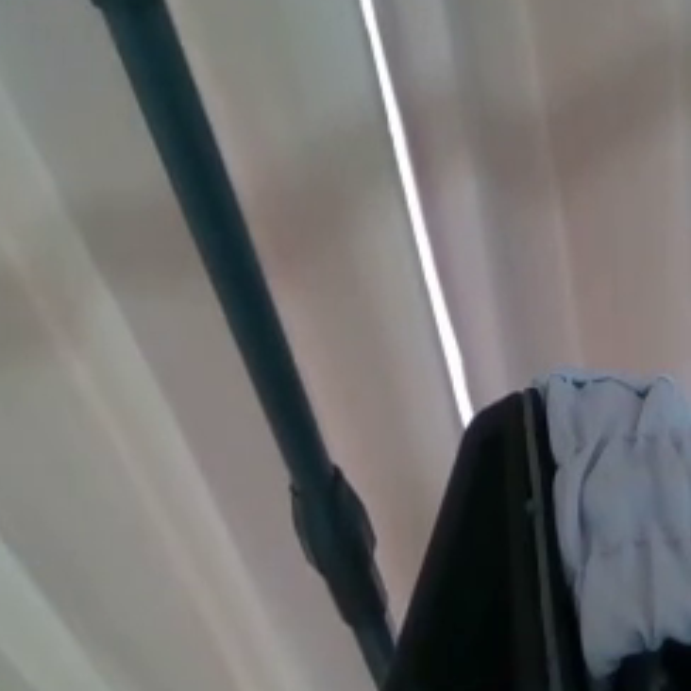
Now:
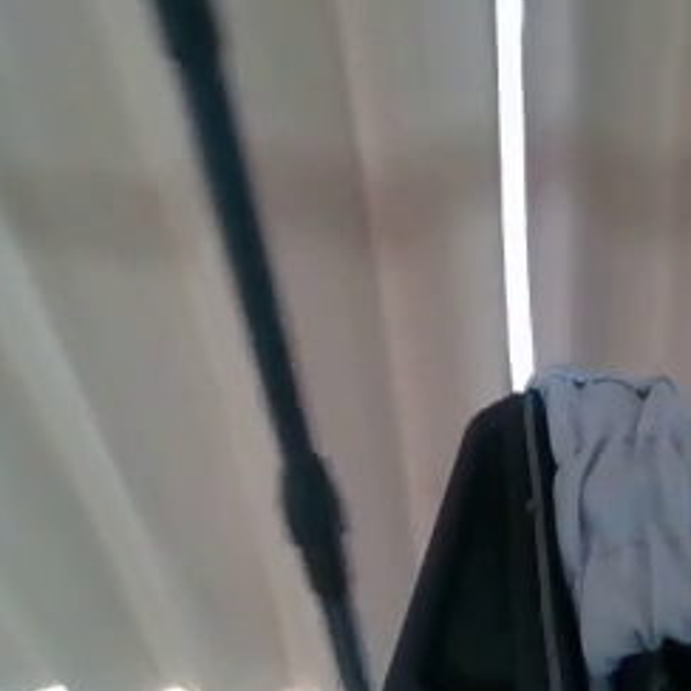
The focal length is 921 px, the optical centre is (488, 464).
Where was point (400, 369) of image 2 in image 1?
[326, 397]
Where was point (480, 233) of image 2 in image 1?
[379, 229]
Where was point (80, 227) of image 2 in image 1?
out of view
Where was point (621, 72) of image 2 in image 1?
[487, 24]
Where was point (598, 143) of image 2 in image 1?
[479, 103]
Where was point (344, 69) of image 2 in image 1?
[201, 89]
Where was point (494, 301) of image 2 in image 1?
[408, 297]
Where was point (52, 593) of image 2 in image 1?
out of view
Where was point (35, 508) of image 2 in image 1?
out of view
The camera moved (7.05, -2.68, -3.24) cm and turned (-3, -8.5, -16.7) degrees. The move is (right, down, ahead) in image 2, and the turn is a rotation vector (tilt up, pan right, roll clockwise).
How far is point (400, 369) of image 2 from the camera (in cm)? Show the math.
In image 1: (326, 397)
Lens distortion: small
Corrected for the turn = (326, 397) rotated by (3, 8.5, 16.7) degrees = (495, 326)
Parallax in x = 495 - 400 = 95 px
Pixels from centre = 495 - 488 = 7 px
Depth = (focal length * move right - pixels from centre * move ahead) / parallax = (921 * 7.05 - 7 * (-3.24)) / 95 = (6493.05 - (-22.68)) / 95 = 6515.73 / 95 = 68.6 cm
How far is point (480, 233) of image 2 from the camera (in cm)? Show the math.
In image 1: (379, 229)
Lens distortion: small
Corrected for the turn = (379, 229) rotated by (3, 8.5, 16.7) degrees = (594, 176)
Parallax in x = 594 - 480 = 114 px
Pixels from centre = 594 - 488 = 106 px
Depth = (focal length * move right - pixels from centre * move ahead) / parallax = (921 * 7.05 - 106 * (-3.24)) / 114 = (6493.05 - (-343.44)) / 114 = 6836.49 / 114 = 60.0 cm
